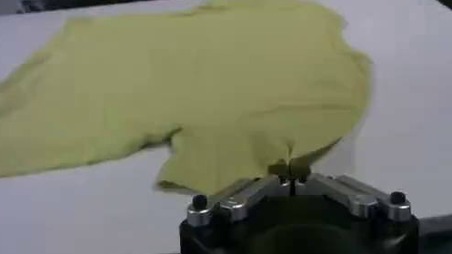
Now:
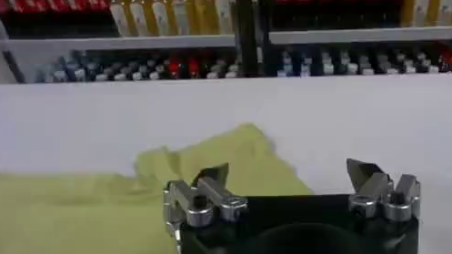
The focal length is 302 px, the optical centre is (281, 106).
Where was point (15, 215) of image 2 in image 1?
[75, 73]
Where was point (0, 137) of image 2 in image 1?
[31, 44]
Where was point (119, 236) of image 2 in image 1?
[150, 72]
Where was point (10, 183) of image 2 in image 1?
[59, 62]
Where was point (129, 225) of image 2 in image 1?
[154, 67]
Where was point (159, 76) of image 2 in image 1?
hidden
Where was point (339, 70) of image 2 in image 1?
hidden
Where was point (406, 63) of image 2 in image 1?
out of view
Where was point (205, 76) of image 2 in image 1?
hidden
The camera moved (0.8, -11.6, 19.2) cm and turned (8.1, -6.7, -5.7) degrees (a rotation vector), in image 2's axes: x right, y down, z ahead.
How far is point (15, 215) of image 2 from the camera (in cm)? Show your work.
In image 1: (75, 73)
Lens distortion: small
Corrected for the turn = (75, 73) rotated by (-8.1, 6.7, 5.7) degrees = (127, 100)
Parallax in y = 100 - 215 = -115 px
Pixels from centre = 100 - 106 = -6 px
Depth = (focal length · move down - pixels from centre · move ahead) / parallax = (302 · (-11.6) - (-6) · 19.2) / (-115) = (-3503.2 - (-115.2)) / (-115) = -3388 / (-115) = 29.5 cm
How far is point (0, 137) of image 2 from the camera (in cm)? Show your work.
In image 1: (31, 44)
Lens distortion: small
Corrected for the turn = (31, 44) rotated by (-8.1, 6.7, 5.7) degrees = (95, 70)
Parallax in x = 95 - 0 = 95 px
Pixels from centre = 95 - 281 = -186 px
Depth = (focal length · move right - pixels from centre · move ahead) / parallax = (302 · 0.8 - (-186) · 19.2) / 95 = (241.6 - (-3571.2)) / 95 = 3812.8 / 95 = 40.1 cm
